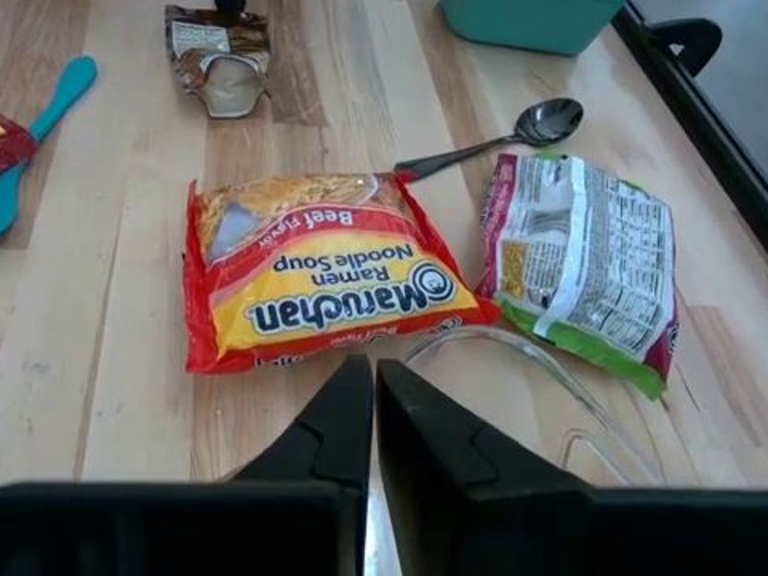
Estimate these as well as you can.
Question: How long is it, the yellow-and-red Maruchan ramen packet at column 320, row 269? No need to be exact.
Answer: My estimate is 14 centimetres.

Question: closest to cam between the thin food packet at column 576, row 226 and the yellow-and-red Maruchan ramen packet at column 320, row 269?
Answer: Pretty sure it's the yellow-and-red Maruchan ramen packet.

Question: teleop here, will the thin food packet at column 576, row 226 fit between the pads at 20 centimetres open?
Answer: yes

